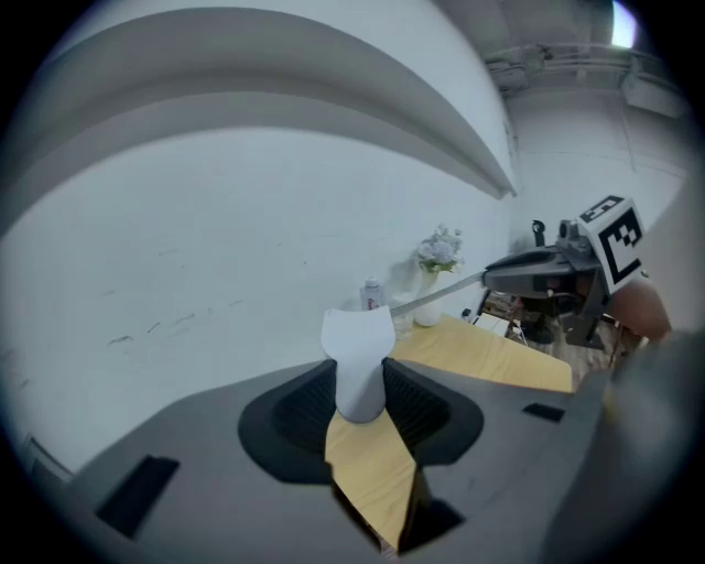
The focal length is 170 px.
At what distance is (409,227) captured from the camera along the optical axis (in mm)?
552

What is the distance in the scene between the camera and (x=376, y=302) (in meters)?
0.39

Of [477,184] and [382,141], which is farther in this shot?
[477,184]

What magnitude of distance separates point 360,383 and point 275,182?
36.6 cm

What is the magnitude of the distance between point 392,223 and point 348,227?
16.7 centimetres

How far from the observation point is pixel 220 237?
0.26 m

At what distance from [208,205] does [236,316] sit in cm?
22.6

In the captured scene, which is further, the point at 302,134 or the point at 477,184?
the point at 477,184

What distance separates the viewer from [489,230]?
1.25m

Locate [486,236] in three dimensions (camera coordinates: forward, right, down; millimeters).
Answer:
(1194, 1142, -380)

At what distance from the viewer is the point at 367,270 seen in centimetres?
48.3

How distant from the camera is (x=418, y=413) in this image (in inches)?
2.69

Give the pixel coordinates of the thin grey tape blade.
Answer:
(440, 294)

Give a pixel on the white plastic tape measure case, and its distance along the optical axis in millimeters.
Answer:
(357, 346), 117 millimeters

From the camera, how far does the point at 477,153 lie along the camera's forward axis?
2.144ft

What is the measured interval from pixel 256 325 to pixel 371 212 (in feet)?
1.35

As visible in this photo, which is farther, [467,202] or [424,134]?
[467,202]

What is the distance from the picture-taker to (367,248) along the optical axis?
0.47 meters

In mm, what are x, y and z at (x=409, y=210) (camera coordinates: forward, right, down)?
(536, 190, -240)
